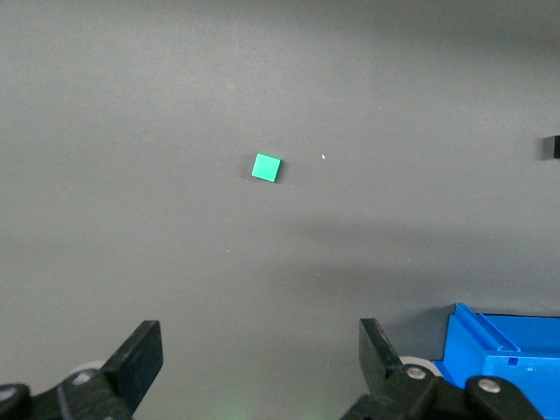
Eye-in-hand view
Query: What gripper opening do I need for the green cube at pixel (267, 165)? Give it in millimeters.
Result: 37 millimeters.
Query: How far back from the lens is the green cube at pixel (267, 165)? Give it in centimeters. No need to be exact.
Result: 54 centimeters.
